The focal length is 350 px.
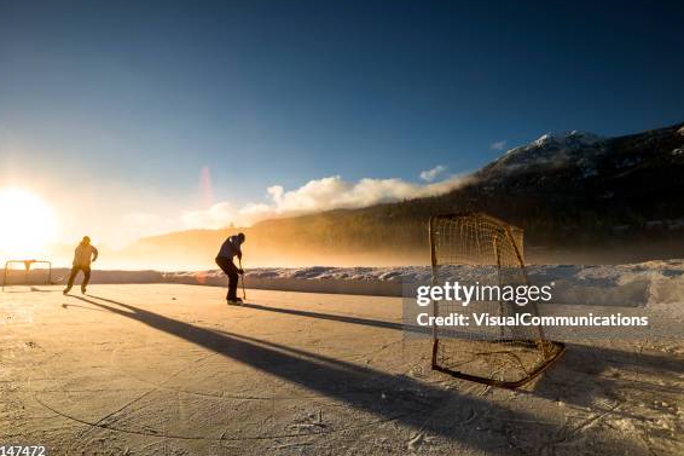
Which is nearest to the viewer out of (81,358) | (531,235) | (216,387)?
(216,387)

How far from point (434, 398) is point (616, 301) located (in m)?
8.70

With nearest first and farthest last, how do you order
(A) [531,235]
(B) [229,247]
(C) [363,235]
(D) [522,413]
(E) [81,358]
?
(D) [522,413] → (E) [81,358] → (B) [229,247] → (A) [531,235] → (C) [363,235]

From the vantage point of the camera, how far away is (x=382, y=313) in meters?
8.69

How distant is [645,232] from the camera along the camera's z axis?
32.6 meters

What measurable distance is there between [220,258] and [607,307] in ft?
34.2

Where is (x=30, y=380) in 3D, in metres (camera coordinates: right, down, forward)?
(-3.25, 1.59, 3.59)

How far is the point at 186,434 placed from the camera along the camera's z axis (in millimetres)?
2529

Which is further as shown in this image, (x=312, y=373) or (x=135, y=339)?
(x=135, y=339)

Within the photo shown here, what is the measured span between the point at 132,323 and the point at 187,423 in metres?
5.39

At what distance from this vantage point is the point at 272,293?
48.8 ft

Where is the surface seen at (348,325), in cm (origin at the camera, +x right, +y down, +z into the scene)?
(13, 197, 700)

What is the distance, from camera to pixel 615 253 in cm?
3071

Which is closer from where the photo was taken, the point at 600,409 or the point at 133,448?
the point at 133,448

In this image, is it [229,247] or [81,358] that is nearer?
[81,358]

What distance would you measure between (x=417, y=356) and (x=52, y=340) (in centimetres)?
561

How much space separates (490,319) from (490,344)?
2.40 metres

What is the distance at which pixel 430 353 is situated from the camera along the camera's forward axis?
488cm

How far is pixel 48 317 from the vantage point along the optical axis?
7596mm

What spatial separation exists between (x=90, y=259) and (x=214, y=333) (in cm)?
1025

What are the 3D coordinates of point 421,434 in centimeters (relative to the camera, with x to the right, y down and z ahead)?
(57, 149, 254)

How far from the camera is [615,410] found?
2.92m

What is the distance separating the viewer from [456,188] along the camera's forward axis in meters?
73.7
